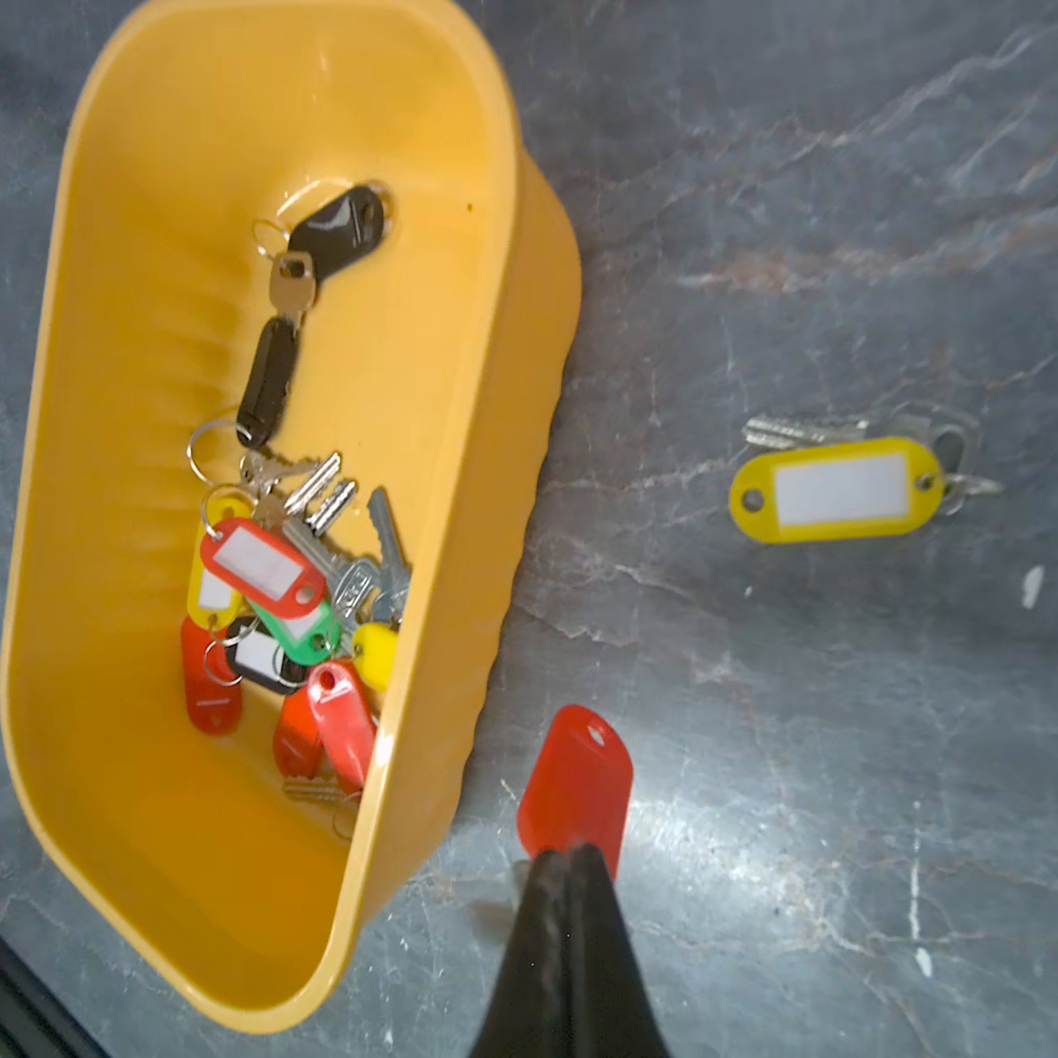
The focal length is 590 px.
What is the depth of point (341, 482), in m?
0.22
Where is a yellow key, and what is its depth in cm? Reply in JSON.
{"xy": [375, 641], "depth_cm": 20.5}
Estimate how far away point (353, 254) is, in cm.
20.9
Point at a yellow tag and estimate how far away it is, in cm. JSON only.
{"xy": [839, 490], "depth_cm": 14.7}
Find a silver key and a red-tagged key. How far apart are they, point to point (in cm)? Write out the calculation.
Silver key: at (392, 575), depth ≈ 20.6 cm
Red-tagged key: at (251, 560), depth ≈ 21.7 cm
Gap across the image ≈ 5.5 cm
Depth gap = 21.7 − 20.6 = 1.1 cm
Total distance = √(gap across the image² + depth gap²) = √(5.5² + 1.1²) = 5.6 cm
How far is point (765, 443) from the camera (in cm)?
15.7
